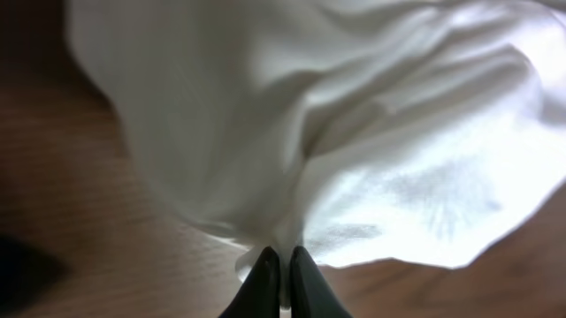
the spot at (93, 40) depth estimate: 84mm.
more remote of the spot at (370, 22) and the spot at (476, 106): The spot at (476, 106).
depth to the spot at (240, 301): 60mm.
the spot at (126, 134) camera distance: 100mm.
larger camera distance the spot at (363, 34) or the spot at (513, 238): The spot at (513, 238).
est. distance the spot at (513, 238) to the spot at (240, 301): 233mm.
